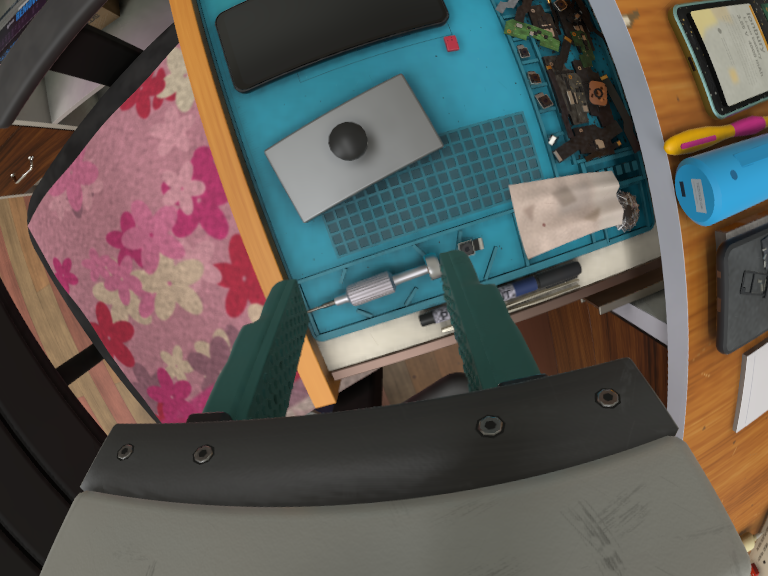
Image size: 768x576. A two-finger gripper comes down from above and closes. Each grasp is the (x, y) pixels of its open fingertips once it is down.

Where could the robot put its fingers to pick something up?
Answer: [[324, 98], [382, 198]]

